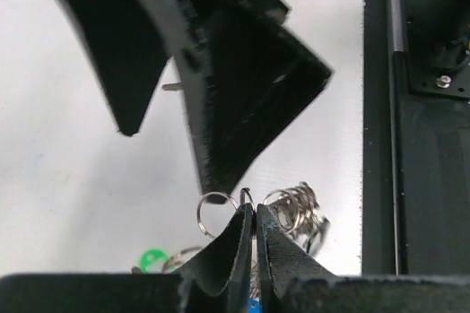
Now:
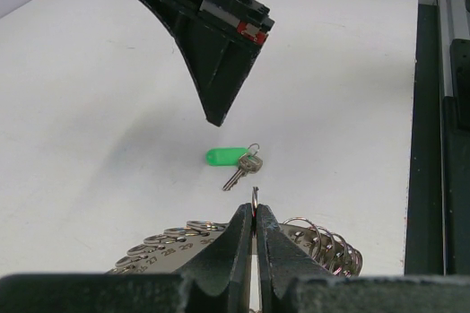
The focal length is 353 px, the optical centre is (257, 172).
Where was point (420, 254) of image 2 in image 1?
[375, 244]
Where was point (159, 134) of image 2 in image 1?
[80, 129]
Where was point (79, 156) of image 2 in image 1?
out of view
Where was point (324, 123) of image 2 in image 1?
hidden
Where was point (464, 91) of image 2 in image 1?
[414, 46]
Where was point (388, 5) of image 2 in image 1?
out of view
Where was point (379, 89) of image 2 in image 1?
[327, 46]
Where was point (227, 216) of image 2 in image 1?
[177, 229]
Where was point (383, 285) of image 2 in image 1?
on the gripper
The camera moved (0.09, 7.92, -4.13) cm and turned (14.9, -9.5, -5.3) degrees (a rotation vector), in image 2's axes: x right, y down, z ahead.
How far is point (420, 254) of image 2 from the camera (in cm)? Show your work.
In image 1: (375, 244)
Lens distortion: small
Corrected for the turn = (375, 244) rotated by (-14.9, 9.5, 5.3) degrees = (448, 374)
Shift in y = 374 − 254 = 120 px
Pixels from centre = 374 − 172 = 202 px
Depth = (focal length × move down − pixels from centre × move ahead) ÷ shift = (353 × 7.92 − 202 × (-4.13)) ÷ 120 = (2795.76 − (-834.26)) ÷ 120 = 3630.02 ÷ 120 = 30.3 cm
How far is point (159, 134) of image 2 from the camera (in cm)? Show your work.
In image 1: (80, 129)
Lens distortion: small
Corrected for the turn = (80, 129) rotated by (-14.9, 9.5, 5.3) degrees = (149, 209)
Shift in y = 209 − 134 = 75 px
Pixels from centre = 209 − 172 = 37 px
Depth = (focal length × move down − pixels from centre × move ahead) ÷ shift = (353 × 7.92 − 37 × (-4.13)) ÷ 75 = (2795.76 − (-152.81)) ÷ 75 = 2948.57 ÷ 75 = 39.3 cm
